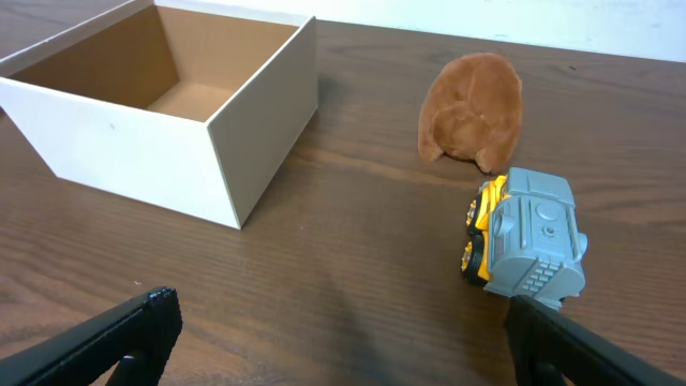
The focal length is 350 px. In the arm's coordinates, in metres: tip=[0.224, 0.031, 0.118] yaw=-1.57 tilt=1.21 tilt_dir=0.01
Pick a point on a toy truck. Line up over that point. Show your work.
Toy truck: at (525, 250)
Going straight down, the gripper lands: below the image
Error right in the image ≈ 0.101 m
Error up in the image ≈ 0.070 m
Image right, in the arm's axes = (cos(yaw), sin(yaw)) = (cos(-1.57), sin(-1.57)) = (0.001, -1.000)
Image up, in the arm's axes = (-sin(yaw), cos(yaw)) = (1.000, 0.001)
Move = error right × image right + error up × image up = 0.101 × (0.001, -1.000) + 0.070 × (1.000, 0.001) = (0.070, -0.101) m
Goal = tip + move = (0.224, 0.031) + (0.070, -0.101) = (0.294, -0.070) m
Distance to move = √(0.070² + (-0.101)²) = 0.123 m
Already lined up (within 0.02 m)? 0.123 ≥ 0.02, so no
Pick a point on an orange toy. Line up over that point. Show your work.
Orange toy: at (470, 118)
Going straight down, the gripper lands: below the image
Error right in the image ≈ 0.109 m
Error up in the image ≈ 0.216 m
Image right, in the arm's axes = (cos(yaw), sin(yaw)) = (cos(-1.57), sin(-1.57)) = (0.001, -1.000)
Image up, in the arm's axes = (-sin(yaw), cos(yaw)) = (1.000, 0.001)
Move = error right × image right + error up × image up = 0.109 × (0.001, -1.000) + 0.216 × (1.000, 0.001) = (0.216, -0.109) m
Goal = tip + move = (0.224, 0.031) + (0.216, -0.109) = (0.440, -0.078) m
Distance to move = √(0.216² + (-0.109)²) = 0.242 m
Already lined up (within 0.02 m)? 0.242 ≥ 0.02, so no
